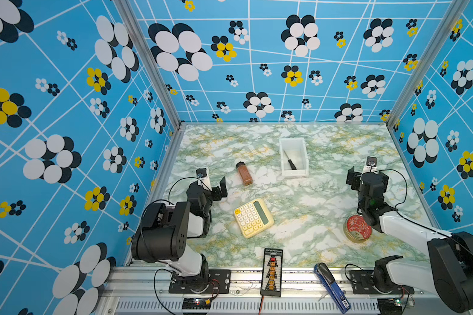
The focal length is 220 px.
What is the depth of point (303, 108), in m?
1.20
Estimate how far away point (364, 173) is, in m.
0.71
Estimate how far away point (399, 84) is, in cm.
106.7
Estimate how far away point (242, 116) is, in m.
1.25
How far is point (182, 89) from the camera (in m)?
1.10
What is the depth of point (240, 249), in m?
0.82
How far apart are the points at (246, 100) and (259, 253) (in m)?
0.72
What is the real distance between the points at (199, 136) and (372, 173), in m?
0.85
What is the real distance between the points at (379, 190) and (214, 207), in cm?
62.8
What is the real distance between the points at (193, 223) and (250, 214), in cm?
29.4
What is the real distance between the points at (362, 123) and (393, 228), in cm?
76.3
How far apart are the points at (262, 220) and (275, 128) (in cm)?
51.6
